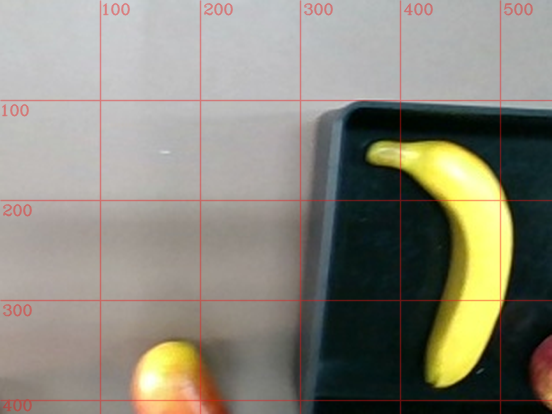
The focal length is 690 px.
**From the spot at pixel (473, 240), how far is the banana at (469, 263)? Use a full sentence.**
Taking depth into account, the spot at pixel (473, 240) and the banana at (469, 263) are 1.7cm apart.

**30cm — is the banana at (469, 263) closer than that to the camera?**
nope

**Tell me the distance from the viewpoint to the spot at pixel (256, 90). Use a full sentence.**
Along the camera's viewing axis, the spot at pixel (256, 90) is 49.4cm out.

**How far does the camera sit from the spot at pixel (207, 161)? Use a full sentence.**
From where the picture was taken, the spot at pixel (207, 161) is about 49.7cm away.

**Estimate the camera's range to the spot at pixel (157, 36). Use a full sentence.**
The camera sees the spot at pixel (157, 36) at a depth of 47.6cm.

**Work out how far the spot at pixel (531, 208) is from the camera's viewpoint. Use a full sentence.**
The z-distance from the camera to the spot at pixel (531, 208) is 54.2cm.

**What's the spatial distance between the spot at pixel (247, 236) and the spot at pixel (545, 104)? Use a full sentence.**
Taking depth into account, the spot at pixel (247, 236) and the spot at pixel (545, 104) are 23.2cm apart.

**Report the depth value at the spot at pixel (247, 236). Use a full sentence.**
The distance from the camera to the spot at pixel (247, 236) comes out to 51.3cm.

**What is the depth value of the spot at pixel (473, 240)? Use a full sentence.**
Along the camera's viewing axis, the spot at pixel (473, 240) is 50.7cm out.

